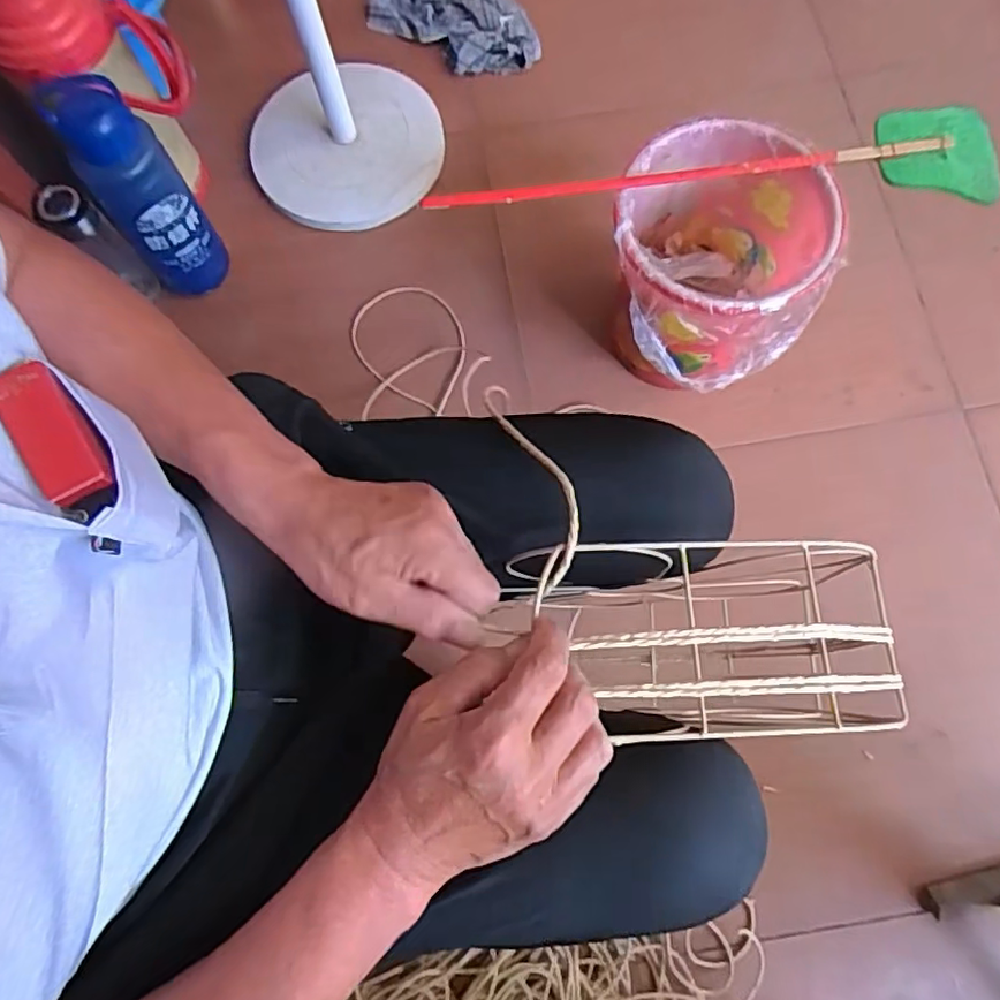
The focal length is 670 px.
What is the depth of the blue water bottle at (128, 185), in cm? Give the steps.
Edges: (62, 77), (210, 292)
Physical span ≈ 33.3 cm
Apparent span = √((210 - 62)² + (292 - 77)²) = 261 px
Depth = focal length × physical span / apparent span = 670 × 33.3 / 261 = 85.5 cm
